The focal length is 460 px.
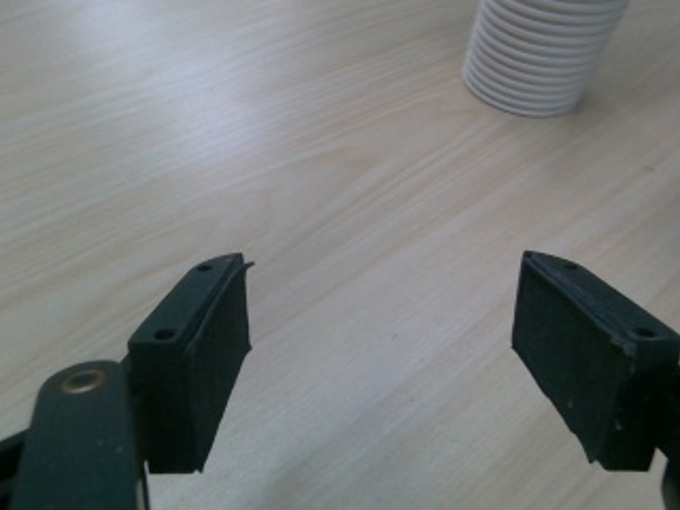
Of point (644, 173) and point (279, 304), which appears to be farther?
point (644, 173)

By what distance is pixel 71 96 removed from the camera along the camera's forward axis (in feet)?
0.852

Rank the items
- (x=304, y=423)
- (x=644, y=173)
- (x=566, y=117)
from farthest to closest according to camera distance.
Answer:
(x=566, y=117) > (x=644, y=173) > (x=304, y=423)

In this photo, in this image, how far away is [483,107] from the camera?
27.1 centimetres

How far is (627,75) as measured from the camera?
0.302m

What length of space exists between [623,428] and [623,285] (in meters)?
0.151

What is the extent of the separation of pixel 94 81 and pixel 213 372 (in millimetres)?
259

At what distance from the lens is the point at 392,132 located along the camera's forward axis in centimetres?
25.2

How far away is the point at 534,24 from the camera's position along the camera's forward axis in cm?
23.2

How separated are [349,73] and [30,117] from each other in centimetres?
18.2

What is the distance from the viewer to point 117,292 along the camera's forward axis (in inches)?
7.27

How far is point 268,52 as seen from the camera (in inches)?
11.79

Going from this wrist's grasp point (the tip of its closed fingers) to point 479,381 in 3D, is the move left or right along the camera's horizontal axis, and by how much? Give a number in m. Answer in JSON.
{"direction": "right", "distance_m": 0.042}

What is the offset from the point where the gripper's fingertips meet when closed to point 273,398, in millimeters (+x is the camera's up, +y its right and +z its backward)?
(-43, -33, -48)

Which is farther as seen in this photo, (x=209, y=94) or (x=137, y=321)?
(x=209, y=94)

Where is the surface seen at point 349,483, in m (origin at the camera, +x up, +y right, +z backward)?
(-0.073, 0.003, -0.146)

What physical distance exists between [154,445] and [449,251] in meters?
0.157

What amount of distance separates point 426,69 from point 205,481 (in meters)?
0.261

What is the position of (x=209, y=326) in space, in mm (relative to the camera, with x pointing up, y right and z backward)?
(-12, -22, -78)

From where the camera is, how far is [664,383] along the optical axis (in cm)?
6.7

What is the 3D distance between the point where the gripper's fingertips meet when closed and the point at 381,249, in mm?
91

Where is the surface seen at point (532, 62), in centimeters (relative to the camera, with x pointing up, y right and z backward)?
(10.3, 10.3, -24.5)

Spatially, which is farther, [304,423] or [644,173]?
[644,173]

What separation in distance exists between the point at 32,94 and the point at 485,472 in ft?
0.973

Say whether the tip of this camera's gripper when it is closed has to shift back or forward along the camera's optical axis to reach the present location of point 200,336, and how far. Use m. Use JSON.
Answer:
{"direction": "back", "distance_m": 0.041}

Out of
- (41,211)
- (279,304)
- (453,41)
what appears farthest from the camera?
(453,41)

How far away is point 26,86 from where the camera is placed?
10.41 inches
